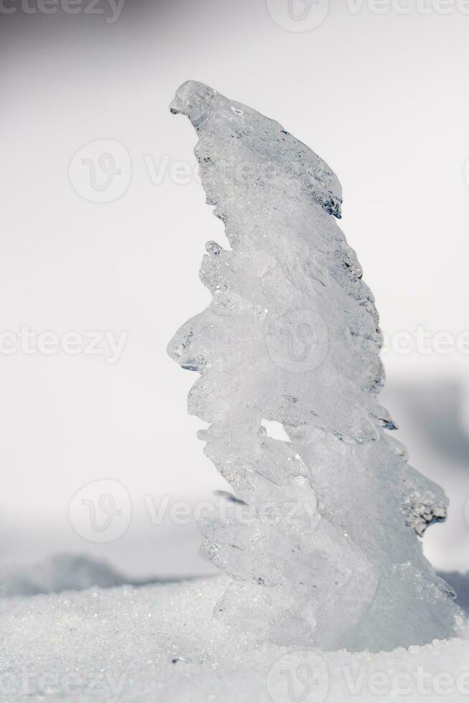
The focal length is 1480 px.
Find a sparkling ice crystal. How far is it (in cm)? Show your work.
Position in the image: (323, 399)
Edges: (233, 102), (353, 649)
Size in the image = sqrt((353 - 233)^2 + (649 - 102)^2) = 560 px
True size: about 14.5 cm
Distance = focal length * true size / size in the image = 1480 * 14.5 / 560 = 38.3 cm
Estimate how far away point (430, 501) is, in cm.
38.3
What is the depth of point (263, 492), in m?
0.381
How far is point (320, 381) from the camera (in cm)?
38.5
